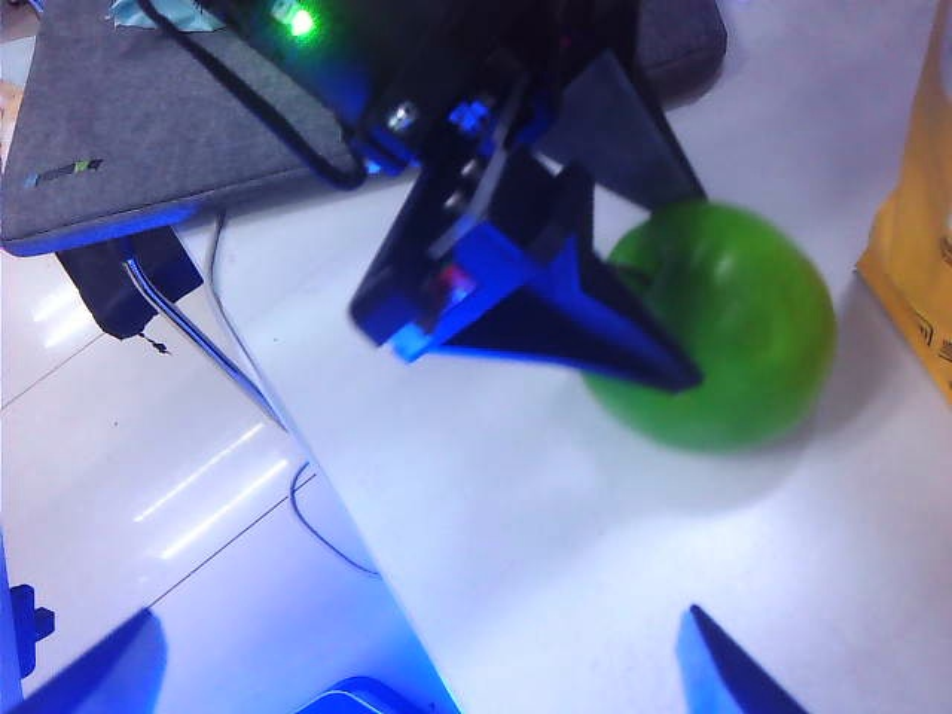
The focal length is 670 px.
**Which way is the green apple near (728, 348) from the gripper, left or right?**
right

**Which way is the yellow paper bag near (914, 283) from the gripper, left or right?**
right

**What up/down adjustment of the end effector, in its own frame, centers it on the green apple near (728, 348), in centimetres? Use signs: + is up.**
-2.2

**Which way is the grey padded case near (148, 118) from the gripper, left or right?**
left

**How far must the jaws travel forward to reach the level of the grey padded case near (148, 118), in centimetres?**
33.8

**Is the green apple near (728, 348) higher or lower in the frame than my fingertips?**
Higher

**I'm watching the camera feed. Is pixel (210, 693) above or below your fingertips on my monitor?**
Below

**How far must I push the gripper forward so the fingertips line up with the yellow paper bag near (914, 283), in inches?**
5.3

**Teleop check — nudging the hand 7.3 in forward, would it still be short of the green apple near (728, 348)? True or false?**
False

